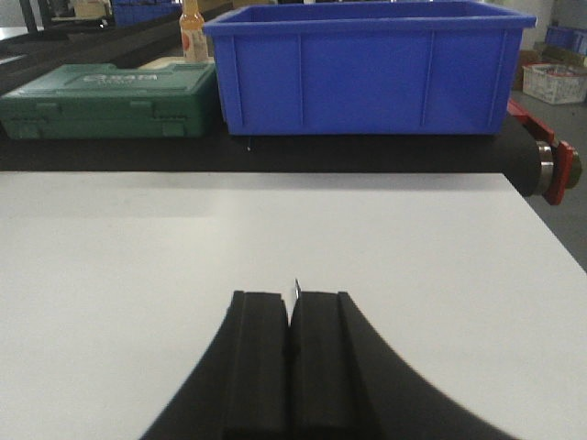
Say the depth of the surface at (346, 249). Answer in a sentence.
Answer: Along the camera's viewing axis, the surface at (346, 249) is 516 millimetres out.
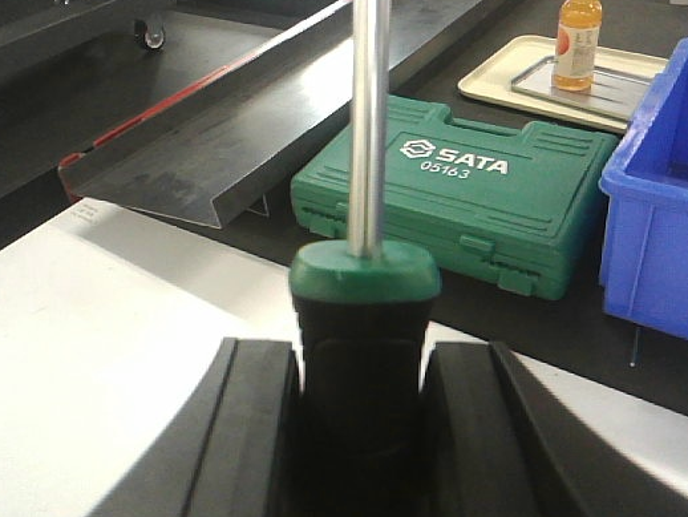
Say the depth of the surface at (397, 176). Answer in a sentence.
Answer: Along the camera's viewing axis, the surface at (397, 176) is 768 millimetres out.
